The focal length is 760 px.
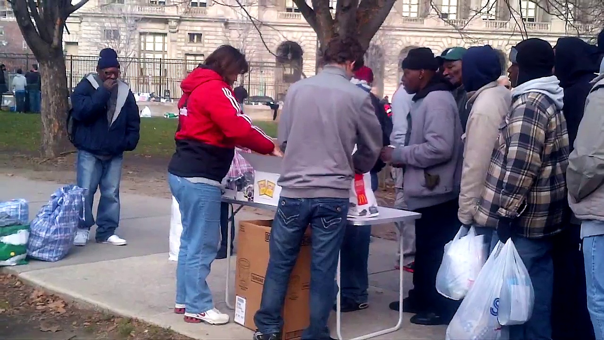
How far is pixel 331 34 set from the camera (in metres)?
9.29

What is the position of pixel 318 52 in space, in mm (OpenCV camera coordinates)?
(189, -1360, 8820)

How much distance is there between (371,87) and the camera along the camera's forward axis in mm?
6184

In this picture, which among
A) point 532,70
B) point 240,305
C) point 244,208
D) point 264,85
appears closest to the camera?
point 532,70

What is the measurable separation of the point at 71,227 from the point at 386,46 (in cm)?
4433

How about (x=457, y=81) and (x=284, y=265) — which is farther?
(x=457, y=81)

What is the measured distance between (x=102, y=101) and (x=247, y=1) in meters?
13.6

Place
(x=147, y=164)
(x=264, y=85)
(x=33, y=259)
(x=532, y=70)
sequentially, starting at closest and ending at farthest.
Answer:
(x=532, y=70)
(x=33, y=259)
(x=147, y=164)
(x=264, y=85)

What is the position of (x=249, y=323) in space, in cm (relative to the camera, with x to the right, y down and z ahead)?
(-36, 105, 519)

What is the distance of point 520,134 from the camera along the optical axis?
416cm

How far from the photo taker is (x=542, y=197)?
4242 mm

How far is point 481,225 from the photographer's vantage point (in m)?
4.45

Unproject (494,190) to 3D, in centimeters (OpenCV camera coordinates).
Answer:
(109, 12, 429)

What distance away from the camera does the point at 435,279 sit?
5.44 meters

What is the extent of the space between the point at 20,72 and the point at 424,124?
29.5 metres

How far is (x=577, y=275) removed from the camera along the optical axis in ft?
15.5

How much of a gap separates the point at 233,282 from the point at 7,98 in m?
26.1

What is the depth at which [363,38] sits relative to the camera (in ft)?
31.0

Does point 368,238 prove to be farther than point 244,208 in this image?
No

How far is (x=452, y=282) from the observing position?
4426 millimetres

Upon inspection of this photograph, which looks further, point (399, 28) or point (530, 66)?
point (399, 28)

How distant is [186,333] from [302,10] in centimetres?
562

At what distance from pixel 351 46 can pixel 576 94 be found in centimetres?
138
